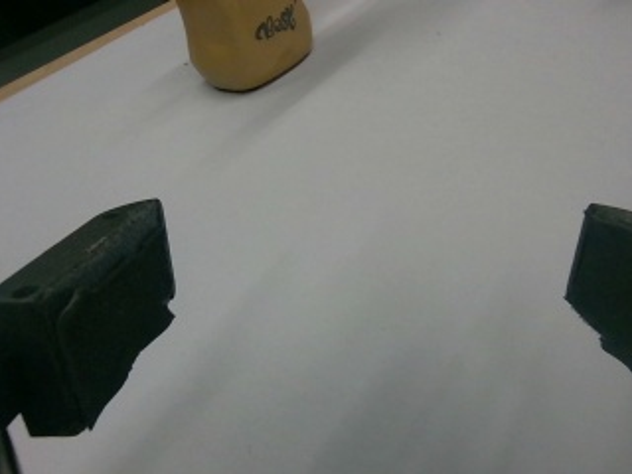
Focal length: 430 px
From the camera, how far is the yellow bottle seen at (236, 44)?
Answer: 255 millimetres
